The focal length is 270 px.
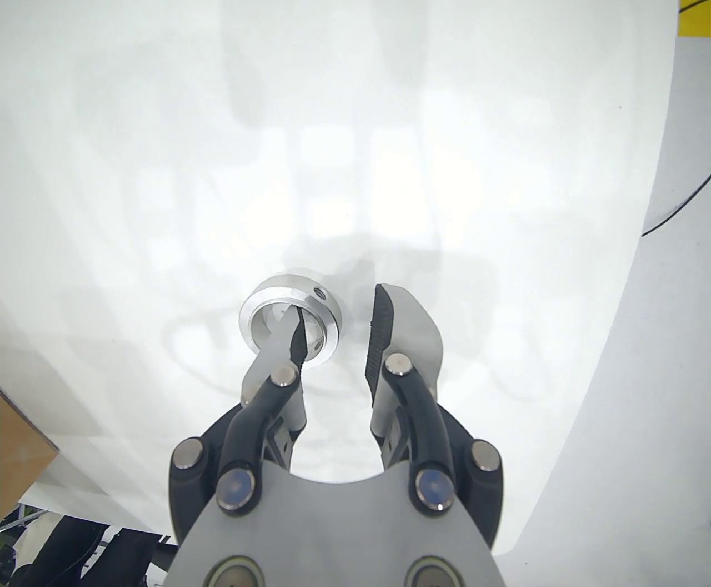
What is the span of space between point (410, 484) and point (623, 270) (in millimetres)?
127

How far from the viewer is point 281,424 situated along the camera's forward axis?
0.079 metres

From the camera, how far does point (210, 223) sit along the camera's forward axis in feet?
0.384

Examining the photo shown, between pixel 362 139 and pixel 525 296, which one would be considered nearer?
pixel 362 139

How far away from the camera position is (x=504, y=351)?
0.448ft

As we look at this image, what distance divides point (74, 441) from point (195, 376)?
200 millimetres

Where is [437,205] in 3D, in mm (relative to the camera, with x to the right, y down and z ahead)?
(34, -34, 105)

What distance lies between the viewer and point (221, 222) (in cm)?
11.6

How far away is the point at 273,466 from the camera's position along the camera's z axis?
0.062 m

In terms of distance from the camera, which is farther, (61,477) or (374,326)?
(61,477)

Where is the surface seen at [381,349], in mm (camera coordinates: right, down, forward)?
(11, 20, 96)

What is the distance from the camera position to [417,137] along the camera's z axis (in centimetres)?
9.3

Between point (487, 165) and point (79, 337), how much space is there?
245mm

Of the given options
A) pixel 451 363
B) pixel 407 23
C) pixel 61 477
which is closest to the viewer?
pixel 407 23

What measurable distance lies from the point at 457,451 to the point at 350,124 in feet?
0.355

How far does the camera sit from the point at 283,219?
0.113 metres

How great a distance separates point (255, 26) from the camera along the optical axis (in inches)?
3.18

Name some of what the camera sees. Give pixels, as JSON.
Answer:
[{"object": "small silver metal ring", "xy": [281, 277]}]
